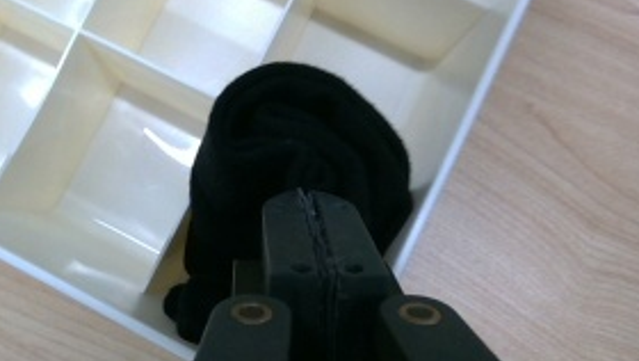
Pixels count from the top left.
- Quick check: how far is the point at (55, 108) from the point at (453, 337)? Report lengths in meters. Answer in JSON.
- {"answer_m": 0.151}
- Tell me the distance from the viewpoint to the point at (453, 337). Report lengths in meters. Answer in JSON.
- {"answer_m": 0.068}
- camera to the point at (439, 181) distance pls
Report lengths in meters. Answer in JSON.
- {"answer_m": 0.127}
- Please compute the straight-line distance between the point at (3, 197) and the point at (612, 76). Report lengths in meters. Answer in JSON.
- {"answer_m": 0.239}
- How far from the camera would you say the point at (487, 71) is? Report lengths in meters. Answer in JSON.
- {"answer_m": 0.132}
- From the viewpoint of this shot, is the point at (3, 197) under 0.09 m away? Answer in JSON.
- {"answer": false}
- Of the point at (55, 108) and the point at (569, 147), which has the smaller depth? Answer in JSON.
- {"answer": "point at (55, 108)"}
